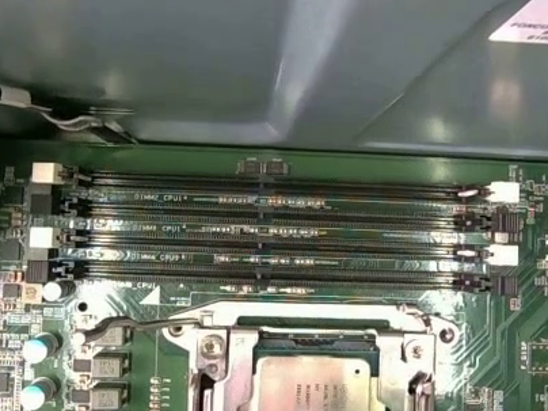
Query: Quick sanity check: the spot at pixel 456,389 more than 8cm out from the camera? Yes or no?
Result: Yes
Query: Check: the thin silvery cpu cover at pixel 224,403 nearer than 35cm to camera? Yes or no?
Result: Yes
Query: How far away from the viewer does the dull silver square cpu at pixel 315,385 sit?
Result: The depth is 17.6cm.
Query: What's the z-distance of the spot at pixel 88,292 from the camera?
Result: About 18.2cm from the camera.
Query: From the camera, how far is the spot at pixel 63,15?
Result: I'd say 9.5cm.
Query: How far off is the spot at pixel 35,330 from whoever took this picture?
Result: I'd say 18.0cm.
